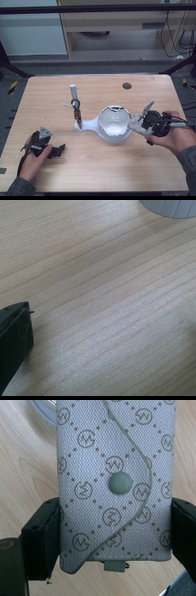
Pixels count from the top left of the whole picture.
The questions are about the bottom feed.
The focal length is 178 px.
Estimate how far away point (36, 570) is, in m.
0.066
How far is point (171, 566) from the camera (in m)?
0.294
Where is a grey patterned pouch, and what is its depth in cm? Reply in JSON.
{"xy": [114, 482], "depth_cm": 7.3}
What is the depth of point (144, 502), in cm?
7.6
